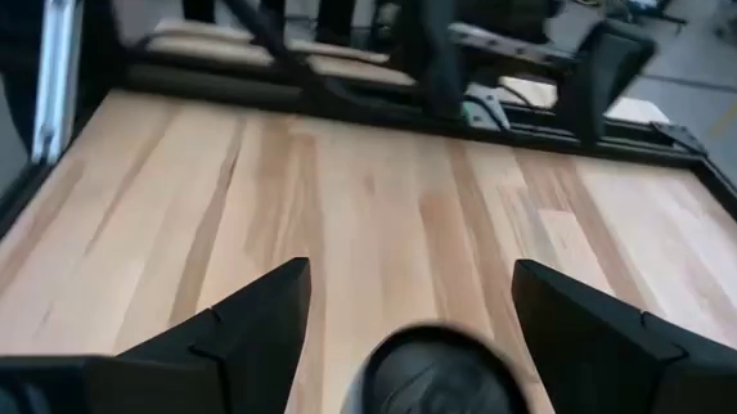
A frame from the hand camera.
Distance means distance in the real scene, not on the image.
The distance separating pixel [503, 75] and pixel [93, 108] is roughly 386 millimetres.
Measured point to point, pixel [606, 127] and pixel [570, 351] are 572 millimetres apart.
Measured from the camera, the closer of pixel [570, 351] and pixel [606, 127] is pixel [570, 351].
